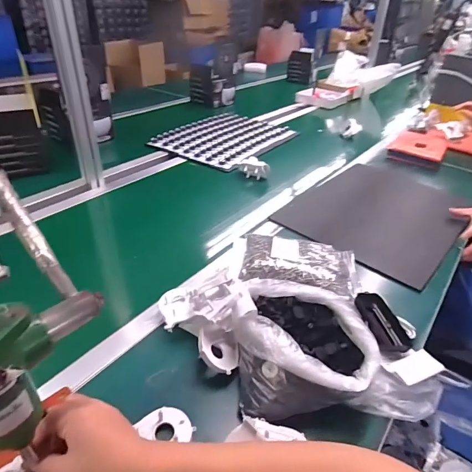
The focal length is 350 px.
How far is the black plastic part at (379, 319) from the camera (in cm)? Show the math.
Endpoints: (362, 292), (401, 352)
Physical span ≈ 11.7 cm
Apparent span = sqrt((401 - 362)^2 + (352 - 292)^2) = 72 px
Depth = focal length * physical span / apparent span = 350 * 11.7 / 72 = 56.9 cm
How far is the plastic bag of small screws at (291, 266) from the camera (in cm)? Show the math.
Endpoints: (243, 257), (357, 276)
Physical span ≈ 22.5 cm
Apparent span = sqrt((357 - 243)^2 + (276 - 257)^2) = 116 px
Depth = focal length * physical span / apparent span = 350 * 22.5 / 116 = 67.9 cm
